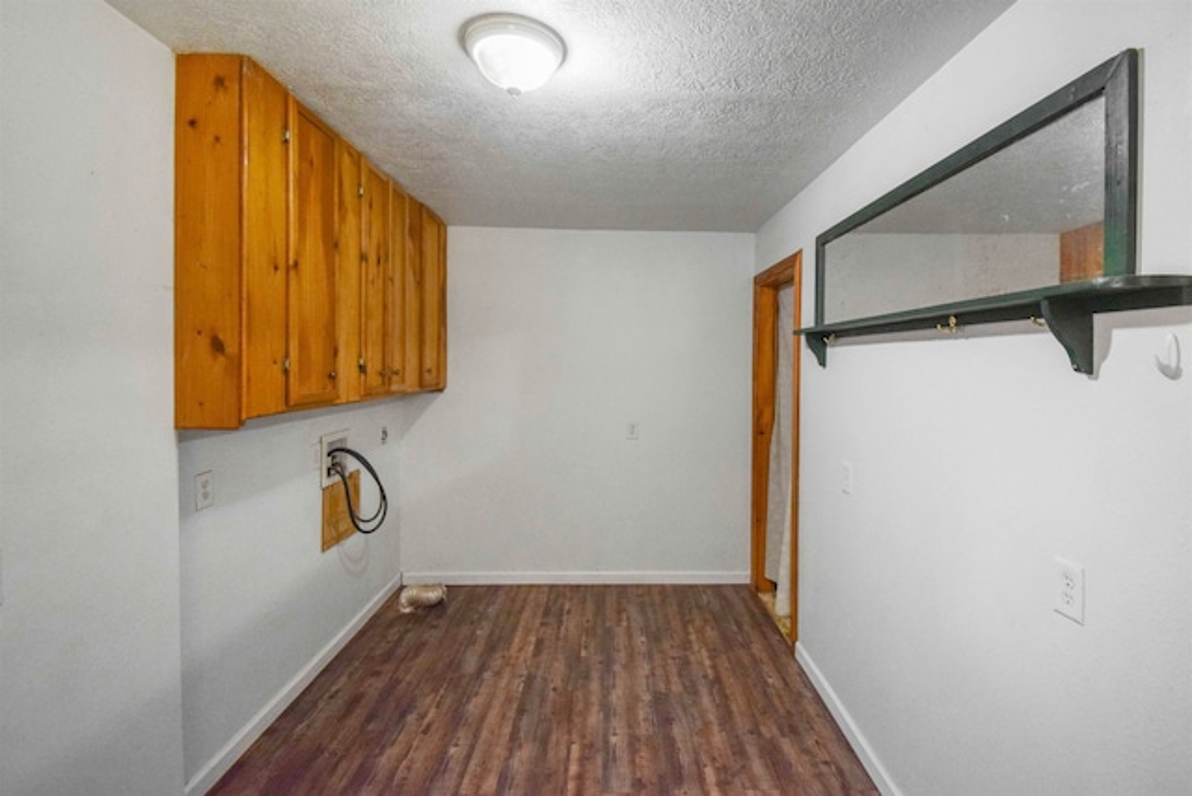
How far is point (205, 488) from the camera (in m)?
1.657
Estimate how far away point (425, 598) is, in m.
2.975
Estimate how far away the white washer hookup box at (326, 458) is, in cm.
243.5
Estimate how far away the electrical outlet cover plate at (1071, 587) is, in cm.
102.4
